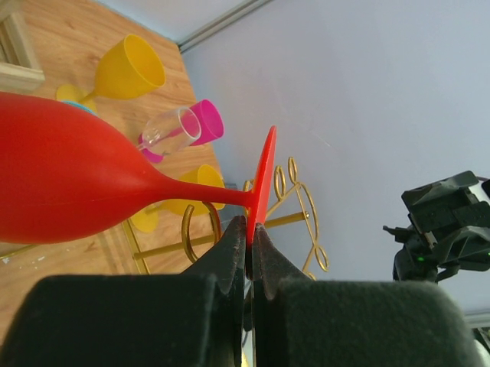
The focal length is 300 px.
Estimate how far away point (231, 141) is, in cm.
96.4
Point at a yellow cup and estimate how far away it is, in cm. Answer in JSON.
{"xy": [130, 72], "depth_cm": 42.9}
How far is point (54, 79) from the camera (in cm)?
49.4
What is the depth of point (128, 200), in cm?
14.3
